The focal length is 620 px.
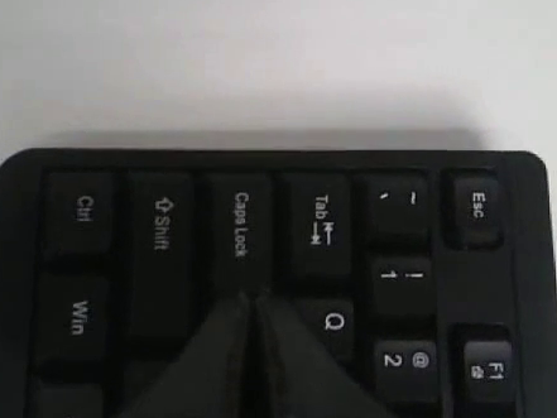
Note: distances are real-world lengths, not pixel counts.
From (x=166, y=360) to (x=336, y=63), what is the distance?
9.4 centimetres

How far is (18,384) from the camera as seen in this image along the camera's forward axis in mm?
142

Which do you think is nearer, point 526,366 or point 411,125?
point 526,366

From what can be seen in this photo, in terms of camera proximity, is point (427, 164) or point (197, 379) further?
point (427, 164)

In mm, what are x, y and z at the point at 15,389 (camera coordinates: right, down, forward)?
(-60, 41, 141)

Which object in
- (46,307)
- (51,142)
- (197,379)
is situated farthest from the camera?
(51,142)

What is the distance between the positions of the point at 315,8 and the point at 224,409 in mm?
134

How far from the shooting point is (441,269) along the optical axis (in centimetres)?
15.2

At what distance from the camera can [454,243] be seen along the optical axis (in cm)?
15.3

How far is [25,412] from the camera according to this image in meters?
0.140

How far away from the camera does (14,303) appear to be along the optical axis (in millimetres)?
145

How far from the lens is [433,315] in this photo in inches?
5.88

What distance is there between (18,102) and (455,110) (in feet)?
0.397

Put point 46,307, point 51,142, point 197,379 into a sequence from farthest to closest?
point 51,142, point 46,307, point 197,379

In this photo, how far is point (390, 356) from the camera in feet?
0.479

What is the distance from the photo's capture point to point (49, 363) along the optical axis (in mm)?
141

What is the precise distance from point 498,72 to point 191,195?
3.78 inches

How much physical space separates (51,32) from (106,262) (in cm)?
7.1

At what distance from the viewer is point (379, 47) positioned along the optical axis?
179 millimetres

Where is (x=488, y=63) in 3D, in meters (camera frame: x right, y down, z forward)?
(0.060, -0.041, 0.181)

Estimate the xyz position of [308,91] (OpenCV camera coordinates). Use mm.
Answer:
(8, -33, 175)

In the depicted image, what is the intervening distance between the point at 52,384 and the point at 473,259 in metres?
0.103

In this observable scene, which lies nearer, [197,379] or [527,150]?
[197,379]
